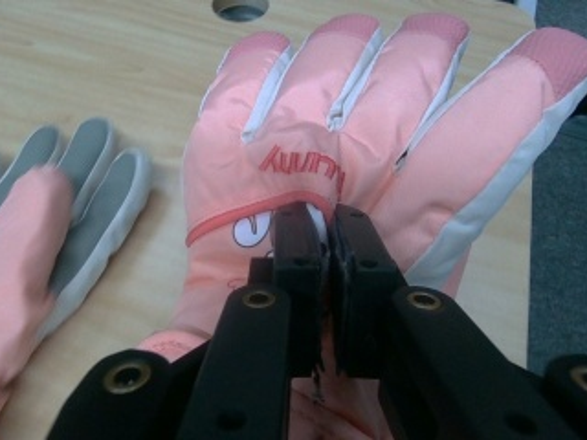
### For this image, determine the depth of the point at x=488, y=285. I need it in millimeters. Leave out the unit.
234

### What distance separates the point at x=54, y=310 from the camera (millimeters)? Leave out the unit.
190

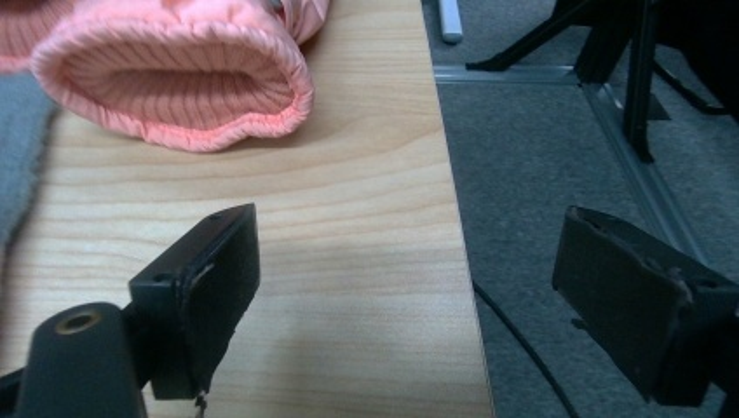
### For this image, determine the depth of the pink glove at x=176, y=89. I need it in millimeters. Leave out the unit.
144

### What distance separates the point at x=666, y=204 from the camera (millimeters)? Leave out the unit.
915

